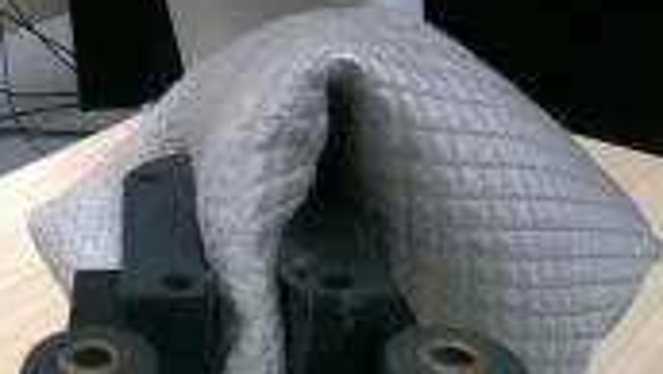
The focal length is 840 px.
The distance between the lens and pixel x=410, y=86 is 9.6 centimetres.
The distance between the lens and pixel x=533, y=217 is 10.1 centimetres.
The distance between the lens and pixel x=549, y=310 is 10.6 centimetres.
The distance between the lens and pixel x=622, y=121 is 136.7 centimetres.
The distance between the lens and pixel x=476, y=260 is 10.1 centimetres.
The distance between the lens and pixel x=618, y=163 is 61.6 centimetres.
